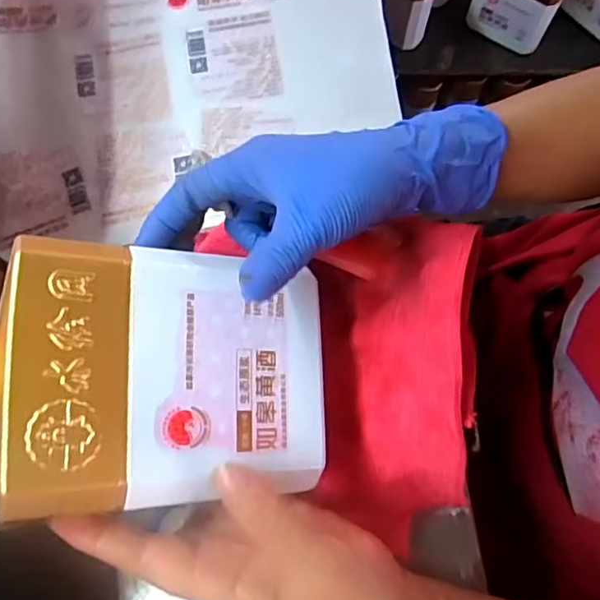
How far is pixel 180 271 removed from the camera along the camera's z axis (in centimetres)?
25.7

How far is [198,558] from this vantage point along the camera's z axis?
24.4 cm

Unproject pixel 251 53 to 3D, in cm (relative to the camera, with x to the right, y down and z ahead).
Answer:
(-3.6, -18.5, 44.1)

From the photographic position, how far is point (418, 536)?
0.35 m

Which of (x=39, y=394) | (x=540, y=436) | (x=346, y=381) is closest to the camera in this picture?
(x=39, y=394)

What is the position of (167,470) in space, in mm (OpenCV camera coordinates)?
(-54, 70, 239)

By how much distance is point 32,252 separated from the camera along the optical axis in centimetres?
23.4

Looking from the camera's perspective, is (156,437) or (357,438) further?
(357,438)

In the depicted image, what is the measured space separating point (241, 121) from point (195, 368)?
234mm

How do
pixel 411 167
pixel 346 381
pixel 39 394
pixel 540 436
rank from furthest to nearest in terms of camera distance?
pixel 540 436 → pixel 346 381 → pixel 411 167 → pixel 39 394

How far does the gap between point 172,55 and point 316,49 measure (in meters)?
0.11

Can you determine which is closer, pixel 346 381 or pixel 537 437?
pixel 346 381

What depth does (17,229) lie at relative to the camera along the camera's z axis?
1.340 feet

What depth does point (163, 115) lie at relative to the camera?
0.43 metres

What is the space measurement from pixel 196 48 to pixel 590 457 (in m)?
0.40

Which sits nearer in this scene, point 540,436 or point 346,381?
point 346,381

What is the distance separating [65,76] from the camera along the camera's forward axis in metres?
0.45

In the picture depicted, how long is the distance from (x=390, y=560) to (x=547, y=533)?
20.1 cm

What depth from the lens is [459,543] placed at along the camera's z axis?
1.095ft

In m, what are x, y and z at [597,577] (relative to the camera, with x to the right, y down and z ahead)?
(0.195, 0.181, 0.366)

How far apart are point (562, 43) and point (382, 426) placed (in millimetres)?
768

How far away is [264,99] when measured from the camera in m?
0.43

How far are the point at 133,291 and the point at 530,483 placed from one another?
0.33m
